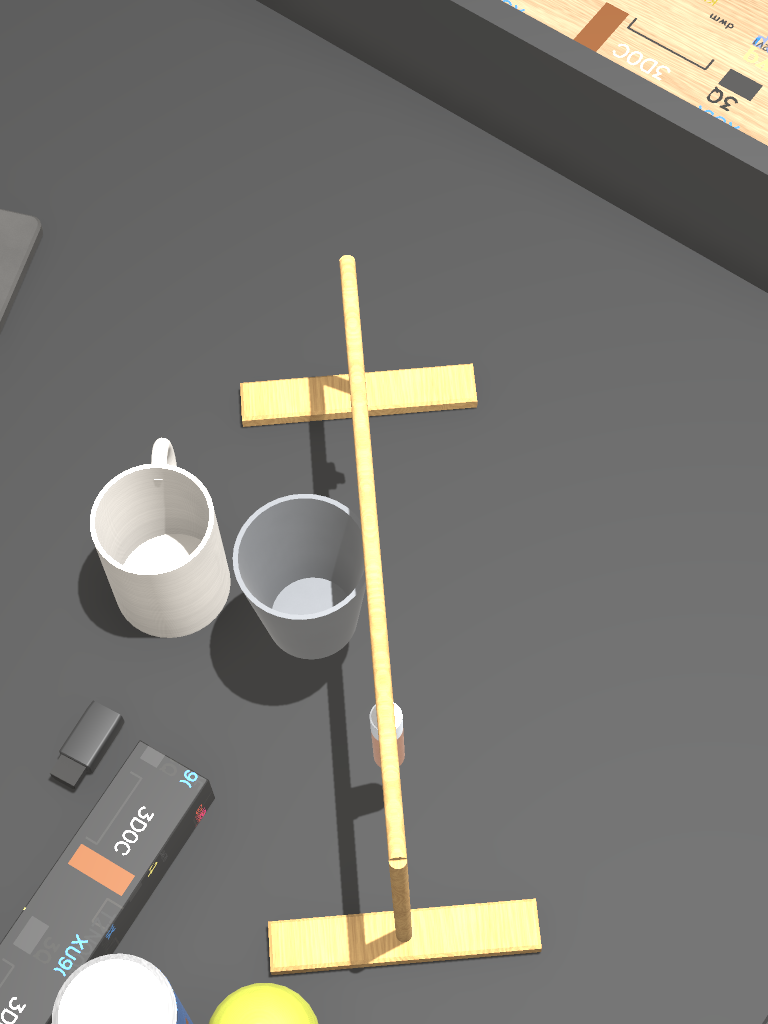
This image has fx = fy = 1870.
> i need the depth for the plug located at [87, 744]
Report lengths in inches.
45.8
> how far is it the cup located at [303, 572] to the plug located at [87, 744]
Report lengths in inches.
6.7
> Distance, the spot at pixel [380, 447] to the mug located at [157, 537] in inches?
6.4
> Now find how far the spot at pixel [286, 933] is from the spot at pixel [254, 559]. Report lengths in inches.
8.7
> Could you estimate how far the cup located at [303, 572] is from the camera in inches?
46.1
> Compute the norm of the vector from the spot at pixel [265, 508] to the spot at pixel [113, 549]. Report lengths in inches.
5.6
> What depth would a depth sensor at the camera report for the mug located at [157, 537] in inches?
48.7
